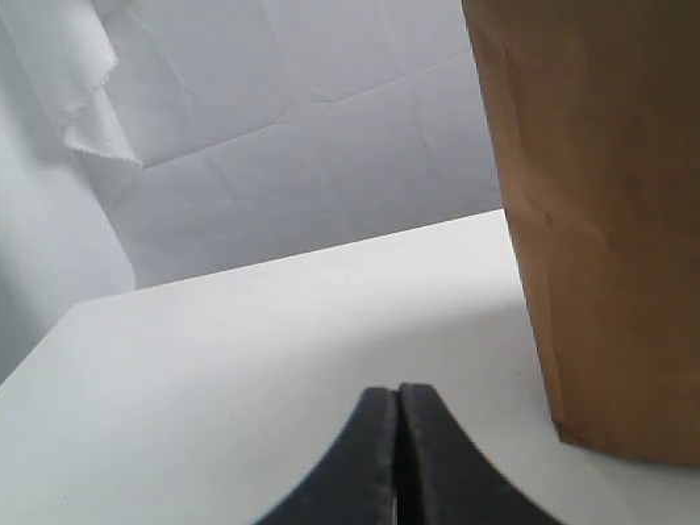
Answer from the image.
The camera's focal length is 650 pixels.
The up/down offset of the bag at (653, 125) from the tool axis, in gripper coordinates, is 0.044 m up.
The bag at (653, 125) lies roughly 0.168 m from the fingertips.
